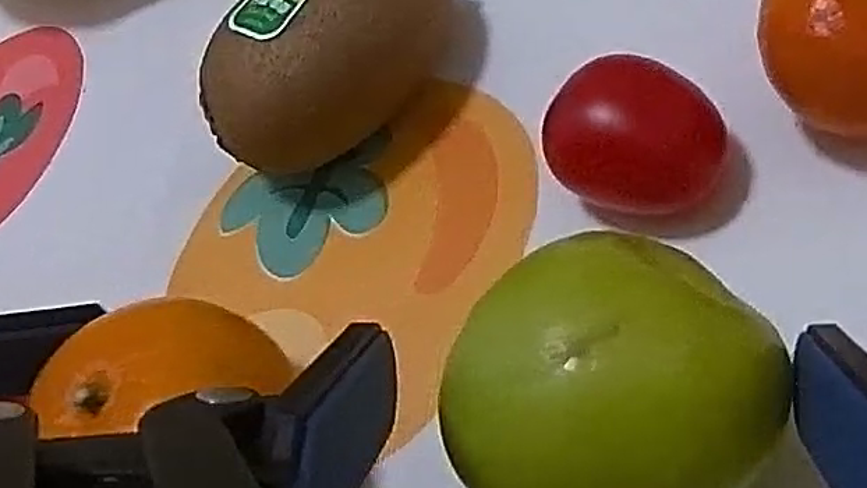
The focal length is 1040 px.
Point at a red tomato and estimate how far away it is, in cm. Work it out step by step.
Location: (630, 134)
Endpoints: (557, 92), (721, 191)
Span in the image = √((721 − 557)² + (191 − 92)²) = 192 px
Actual span ≈ 3.7 cm
Depth = focal length × actual span ÷ span in the image = 1040 × 3.7 ÷ 192 = 20.0 cm
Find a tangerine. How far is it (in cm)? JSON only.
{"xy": [859, 36], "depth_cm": 18.6}
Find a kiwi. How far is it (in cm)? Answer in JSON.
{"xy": [325, 49], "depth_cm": 21.9}
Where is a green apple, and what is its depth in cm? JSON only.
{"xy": [611, 393], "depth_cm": 12.3}
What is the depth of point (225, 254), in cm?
23.8
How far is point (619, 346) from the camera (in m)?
0.125
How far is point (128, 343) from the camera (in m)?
0.172
